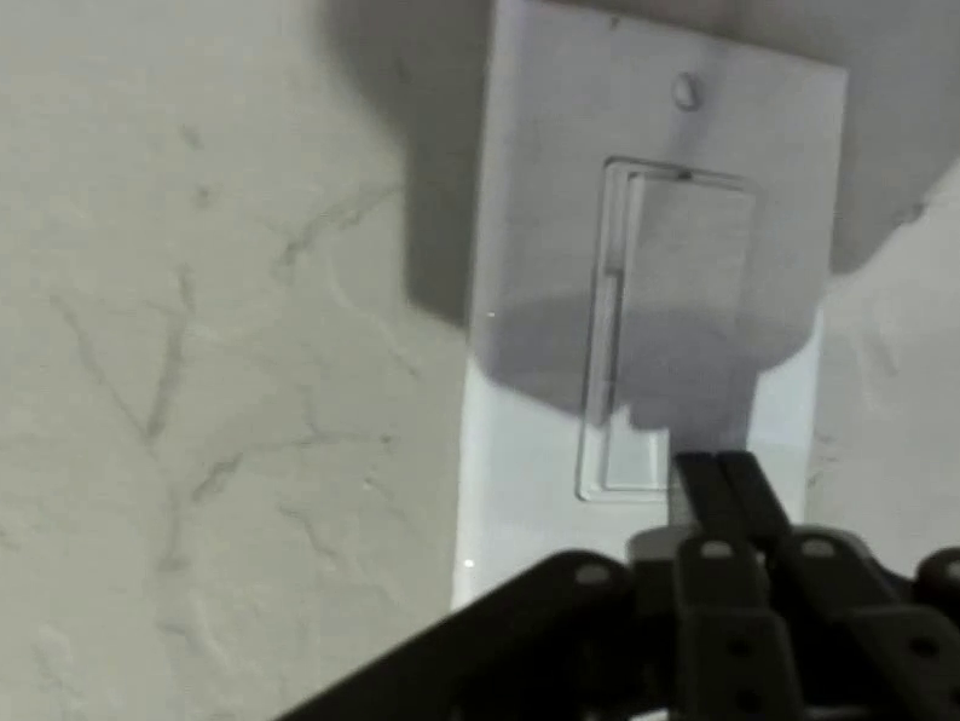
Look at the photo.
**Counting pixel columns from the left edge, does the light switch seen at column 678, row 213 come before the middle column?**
No.

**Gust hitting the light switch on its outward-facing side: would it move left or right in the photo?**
Left.

